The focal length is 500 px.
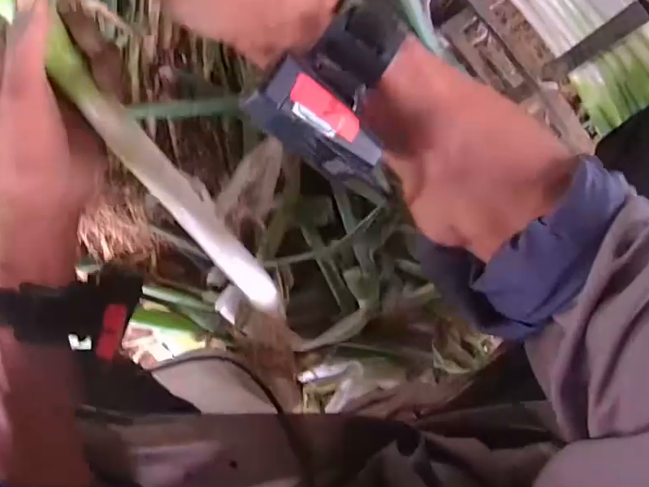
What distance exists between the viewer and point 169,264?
27.88 inches

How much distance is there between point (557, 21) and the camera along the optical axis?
0.57m

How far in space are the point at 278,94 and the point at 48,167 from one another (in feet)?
0.45

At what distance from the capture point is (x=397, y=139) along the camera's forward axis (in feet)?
0.86

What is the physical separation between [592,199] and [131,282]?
27.8 cm

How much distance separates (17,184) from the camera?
23.2cm

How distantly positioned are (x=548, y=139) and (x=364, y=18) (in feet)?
0.42

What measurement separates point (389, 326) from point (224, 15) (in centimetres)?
54.3

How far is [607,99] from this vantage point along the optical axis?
58.6 cm

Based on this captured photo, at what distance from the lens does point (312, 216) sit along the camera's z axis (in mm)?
694

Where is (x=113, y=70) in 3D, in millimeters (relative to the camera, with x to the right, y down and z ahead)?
(-122, -103, 265)

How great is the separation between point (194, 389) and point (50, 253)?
306mm

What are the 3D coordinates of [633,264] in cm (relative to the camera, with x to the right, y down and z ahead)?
(16.6, 1.2, 23.0)

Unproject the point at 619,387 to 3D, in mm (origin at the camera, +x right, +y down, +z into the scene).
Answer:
(150, 71, 212)

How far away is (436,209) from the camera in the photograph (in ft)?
0.96

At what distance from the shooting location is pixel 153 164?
0.32 meters

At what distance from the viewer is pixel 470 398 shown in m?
0.57
